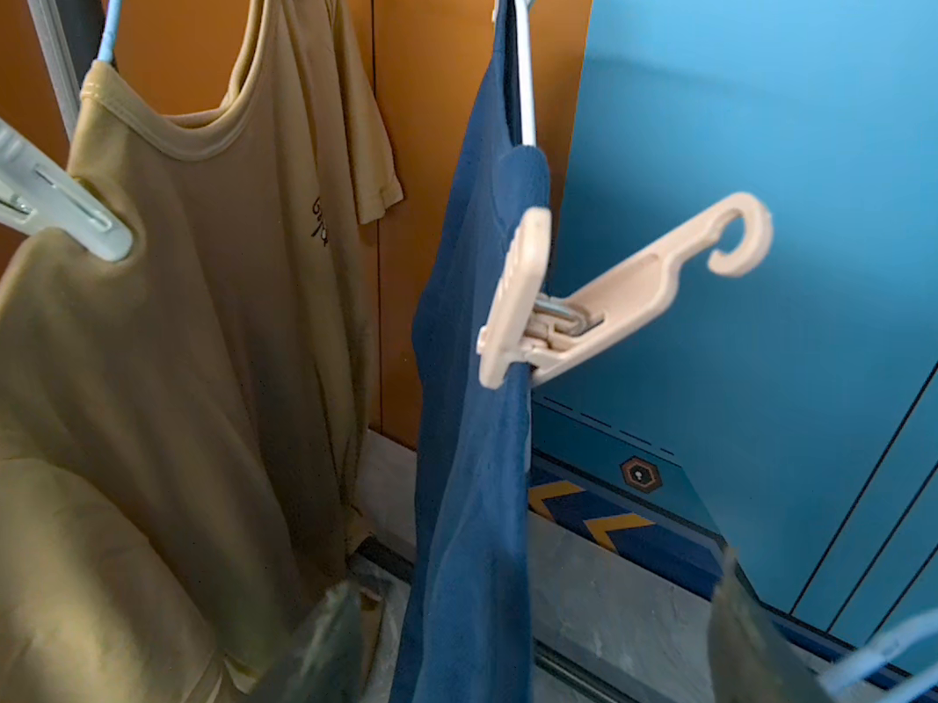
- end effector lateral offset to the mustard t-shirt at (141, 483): Left by 16.2 cm
